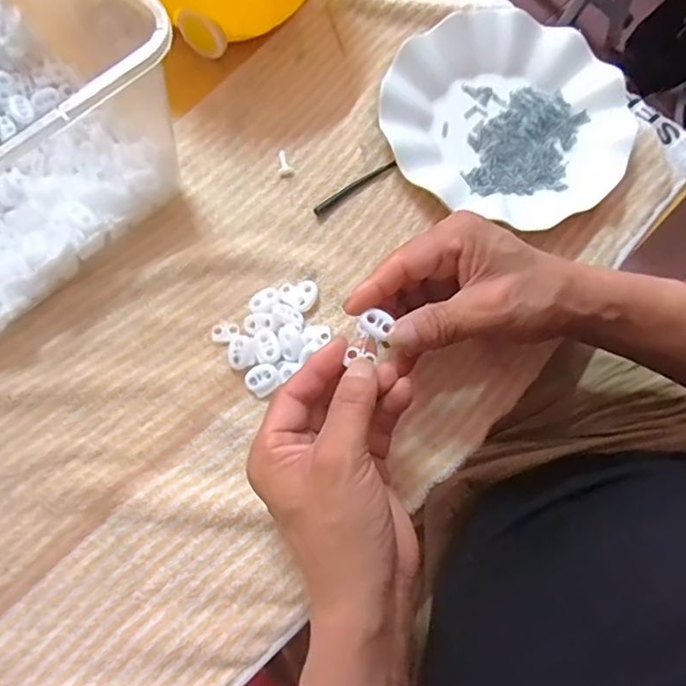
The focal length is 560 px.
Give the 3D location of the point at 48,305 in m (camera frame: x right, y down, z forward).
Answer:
(-0.198, -0.026, 0.376)

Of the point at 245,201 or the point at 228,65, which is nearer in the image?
the point at 245,201

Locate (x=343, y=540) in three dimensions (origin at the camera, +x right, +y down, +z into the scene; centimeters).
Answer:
(0.0, 9.0, 25.7)

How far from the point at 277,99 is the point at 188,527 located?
0.319 metres

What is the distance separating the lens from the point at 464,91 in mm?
436

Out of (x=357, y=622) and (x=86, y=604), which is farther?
(x=86, y=604)

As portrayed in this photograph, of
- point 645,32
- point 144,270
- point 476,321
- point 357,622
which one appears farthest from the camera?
point 645,32

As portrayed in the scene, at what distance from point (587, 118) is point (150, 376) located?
371mm

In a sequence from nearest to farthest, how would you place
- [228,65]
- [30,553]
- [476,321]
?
[476,321] → [30,553] → [228,65]

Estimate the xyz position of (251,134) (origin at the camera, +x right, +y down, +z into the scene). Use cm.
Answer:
(-7.0, -15.8, 42.3)

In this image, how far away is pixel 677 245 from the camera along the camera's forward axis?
3.305ft

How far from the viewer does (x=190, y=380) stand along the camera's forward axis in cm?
36.3

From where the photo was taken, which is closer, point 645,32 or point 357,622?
point 357,622

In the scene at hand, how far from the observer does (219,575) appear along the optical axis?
331 millimetres

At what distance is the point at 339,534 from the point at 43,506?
19.8cm

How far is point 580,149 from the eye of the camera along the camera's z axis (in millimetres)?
416

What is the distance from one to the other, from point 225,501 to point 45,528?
0.108 m

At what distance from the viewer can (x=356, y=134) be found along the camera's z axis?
0.422 metres

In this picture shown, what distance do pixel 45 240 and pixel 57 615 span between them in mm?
225

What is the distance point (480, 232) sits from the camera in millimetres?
308

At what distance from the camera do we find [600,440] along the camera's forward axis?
41.6 cm

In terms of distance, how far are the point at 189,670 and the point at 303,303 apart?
228 mm

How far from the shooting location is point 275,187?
410 mm
